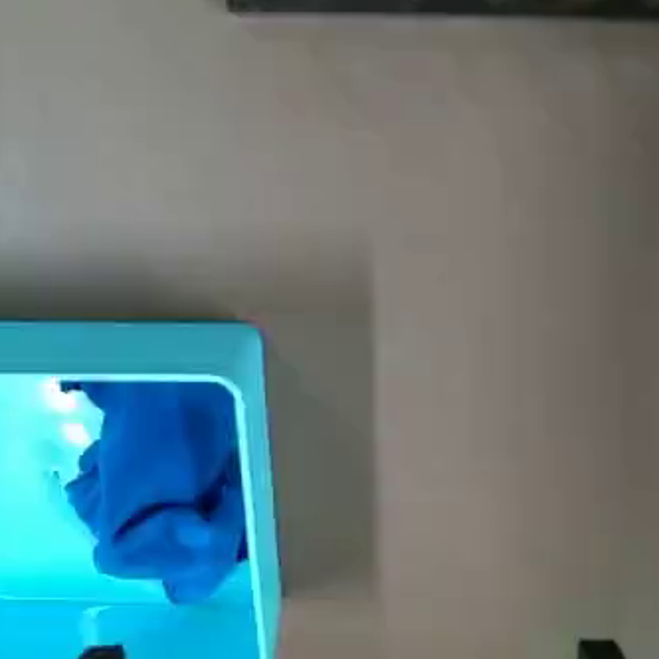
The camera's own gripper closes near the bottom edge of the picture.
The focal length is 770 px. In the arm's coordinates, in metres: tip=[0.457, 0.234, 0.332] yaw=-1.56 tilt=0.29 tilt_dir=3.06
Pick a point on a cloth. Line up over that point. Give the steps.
Cloth: at (155, 489)
Where the gripper would land: (404, 252)
Error right in the image ≈ -0.147 m
Error up in the image ≈ -0.128 m
Image right, in the arm's axes = (cos(yaw), sin(yaw)) = (cos(-1.56), sin(-1.56)) = (0.011, -1.000)
Image up, in the arm's axes = (-sin(yaw), cos(yaw)) = (1.000, 0.011)
Move = error right × image right + error up × image up = -0.147 × (0.011, -1.000) + (-0.128) × (1.000, 0.011) = (-0.130, 0.146) m
New position = tip + move = (0.457, 0.234) + (-0.130, 0.146) = (0.327, 0.380) m
Length of the move = √((-0.130)² + 0.146²) = 0.195 m
Already lined up (within 0.02 m)? 0.195 ≥ 0.02, so no
